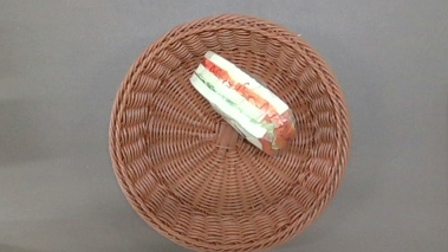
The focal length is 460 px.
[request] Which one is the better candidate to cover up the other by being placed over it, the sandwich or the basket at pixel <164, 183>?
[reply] The basket.
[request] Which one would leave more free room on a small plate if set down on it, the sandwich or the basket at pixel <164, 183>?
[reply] The sandwich.
